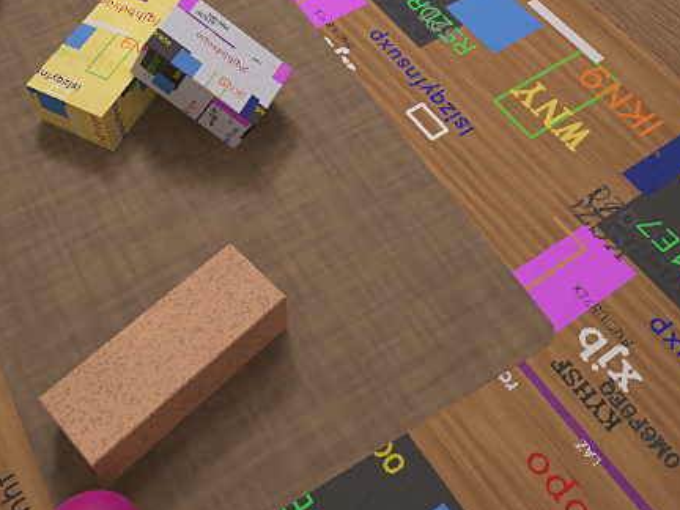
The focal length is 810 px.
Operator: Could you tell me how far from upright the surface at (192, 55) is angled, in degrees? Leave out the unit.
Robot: 63
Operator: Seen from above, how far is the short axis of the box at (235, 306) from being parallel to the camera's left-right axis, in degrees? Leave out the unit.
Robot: 41
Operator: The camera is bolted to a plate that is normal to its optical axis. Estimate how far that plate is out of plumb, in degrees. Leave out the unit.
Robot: 62
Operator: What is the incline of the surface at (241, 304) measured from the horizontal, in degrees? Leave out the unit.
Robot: 0
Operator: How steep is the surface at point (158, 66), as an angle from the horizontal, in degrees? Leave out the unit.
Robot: 90
